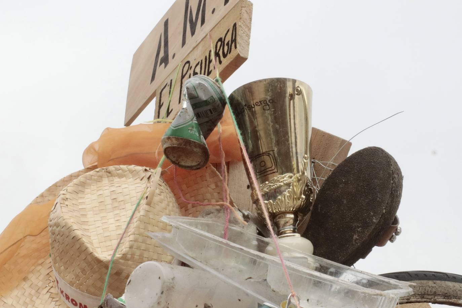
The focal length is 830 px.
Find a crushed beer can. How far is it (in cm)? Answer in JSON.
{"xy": [194, 123], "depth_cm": 103.4}
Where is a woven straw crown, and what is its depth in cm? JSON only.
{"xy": [105, 226], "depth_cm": 114.7}
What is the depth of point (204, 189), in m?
1.21
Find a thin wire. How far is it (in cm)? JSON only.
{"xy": [354, 136], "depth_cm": 127.0}
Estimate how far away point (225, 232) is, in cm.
99.2
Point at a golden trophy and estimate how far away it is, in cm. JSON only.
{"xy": [279, 150], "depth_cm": 108.2}
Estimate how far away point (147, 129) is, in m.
1.25
